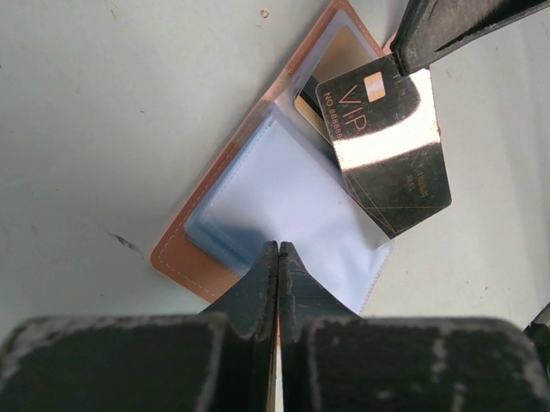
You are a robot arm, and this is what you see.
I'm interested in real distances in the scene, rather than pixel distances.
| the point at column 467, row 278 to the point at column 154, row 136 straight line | 22.2 centimeters |
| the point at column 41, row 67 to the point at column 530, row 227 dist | 34.9 centimeters |
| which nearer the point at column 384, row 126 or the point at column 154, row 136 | The point at column 154, row 136 |
